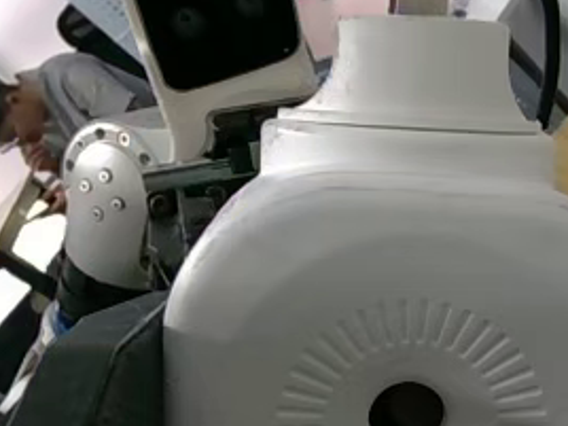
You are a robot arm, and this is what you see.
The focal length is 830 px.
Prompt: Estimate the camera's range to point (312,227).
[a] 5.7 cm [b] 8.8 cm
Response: [b] 8.8 cm

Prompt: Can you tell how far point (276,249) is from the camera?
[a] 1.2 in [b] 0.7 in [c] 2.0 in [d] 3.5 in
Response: [d] 3.5 in

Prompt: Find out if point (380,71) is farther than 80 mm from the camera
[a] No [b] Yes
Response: [b] Yes

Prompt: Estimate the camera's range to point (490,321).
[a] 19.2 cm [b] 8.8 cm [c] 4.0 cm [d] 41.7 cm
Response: [b] 8.8 cm

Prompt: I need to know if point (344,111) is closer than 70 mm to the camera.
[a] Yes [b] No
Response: [b] No

